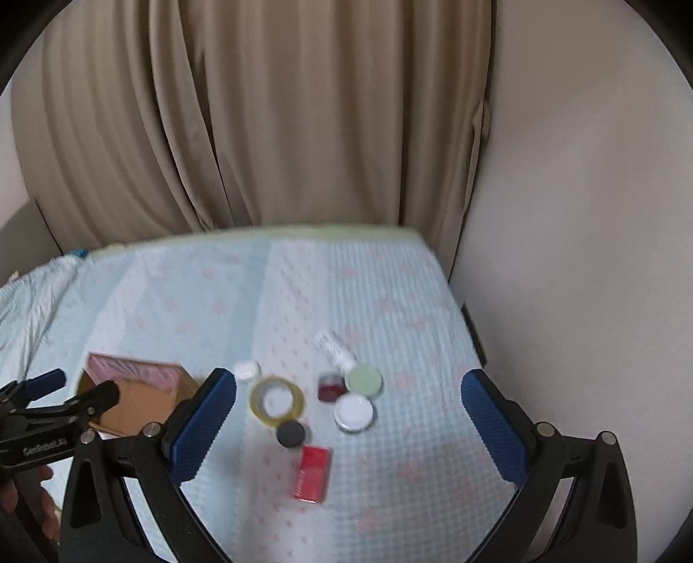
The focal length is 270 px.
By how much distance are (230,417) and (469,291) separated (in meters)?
0.790

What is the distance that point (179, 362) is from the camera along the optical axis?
50.9 centimetres

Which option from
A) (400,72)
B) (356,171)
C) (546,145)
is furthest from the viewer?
(356,171)

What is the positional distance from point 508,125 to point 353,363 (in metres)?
0.704

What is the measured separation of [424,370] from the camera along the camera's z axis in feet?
1.685

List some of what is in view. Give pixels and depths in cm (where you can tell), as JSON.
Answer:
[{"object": "plain cream wall", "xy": [585, 216]}, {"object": "bed", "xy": [390, 499], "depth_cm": 32.7}]

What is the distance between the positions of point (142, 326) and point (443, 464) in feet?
2.593

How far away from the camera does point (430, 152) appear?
27.92 inches

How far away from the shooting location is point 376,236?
0.842 meters

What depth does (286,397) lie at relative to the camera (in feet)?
1.568

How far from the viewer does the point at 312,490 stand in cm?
32.2

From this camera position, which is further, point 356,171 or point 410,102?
point 356,171

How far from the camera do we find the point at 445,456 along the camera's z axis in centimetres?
37.6

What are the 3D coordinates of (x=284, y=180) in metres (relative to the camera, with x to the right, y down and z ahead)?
(-0.194, -0.319, 0.786)

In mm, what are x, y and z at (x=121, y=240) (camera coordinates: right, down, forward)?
(-1040, -207, 897)

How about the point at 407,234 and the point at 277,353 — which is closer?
the point at 277,353

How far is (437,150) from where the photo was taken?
0.711 m

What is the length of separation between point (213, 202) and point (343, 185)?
1.674 feet
